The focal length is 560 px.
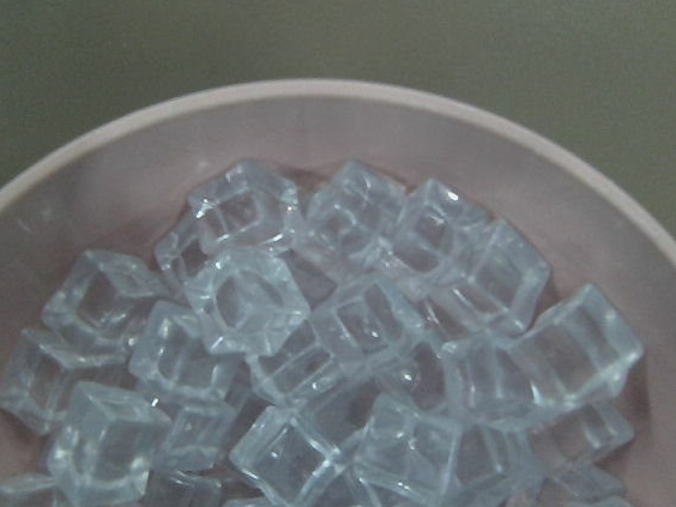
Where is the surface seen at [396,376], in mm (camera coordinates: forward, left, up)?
(157, -16, -35)

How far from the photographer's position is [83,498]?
0.138m

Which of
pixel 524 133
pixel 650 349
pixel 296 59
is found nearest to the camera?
pixel 524 133

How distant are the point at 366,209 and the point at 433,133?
32 mm

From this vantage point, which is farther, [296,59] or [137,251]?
[296,59]

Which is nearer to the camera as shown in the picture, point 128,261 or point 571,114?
point 128,261

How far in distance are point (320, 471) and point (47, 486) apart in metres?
0.071

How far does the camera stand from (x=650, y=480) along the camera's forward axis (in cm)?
15.2

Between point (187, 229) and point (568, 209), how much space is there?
9.8 centimetres

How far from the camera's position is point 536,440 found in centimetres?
15.4

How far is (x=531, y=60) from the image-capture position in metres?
0.216

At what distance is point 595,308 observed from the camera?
14.2cm

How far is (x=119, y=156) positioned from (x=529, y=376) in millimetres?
112

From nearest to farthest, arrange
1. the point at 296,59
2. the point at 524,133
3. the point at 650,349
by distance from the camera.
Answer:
the point at 524,133, the point at 650,349, the point at 296,59

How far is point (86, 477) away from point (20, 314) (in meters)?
0.045

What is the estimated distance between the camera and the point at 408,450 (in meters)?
0.149

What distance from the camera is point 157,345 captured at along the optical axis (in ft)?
0.488

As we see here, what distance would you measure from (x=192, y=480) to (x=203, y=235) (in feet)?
0.226

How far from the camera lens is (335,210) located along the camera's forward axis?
5.92 inches

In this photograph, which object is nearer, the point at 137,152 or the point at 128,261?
the point at 137,152

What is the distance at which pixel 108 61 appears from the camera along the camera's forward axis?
20.6cm

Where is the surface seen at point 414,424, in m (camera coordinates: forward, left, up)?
(0.150, -0.020, -0.046)

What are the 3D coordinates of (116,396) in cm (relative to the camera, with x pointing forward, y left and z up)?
(14.5, 5.8, -3.8)
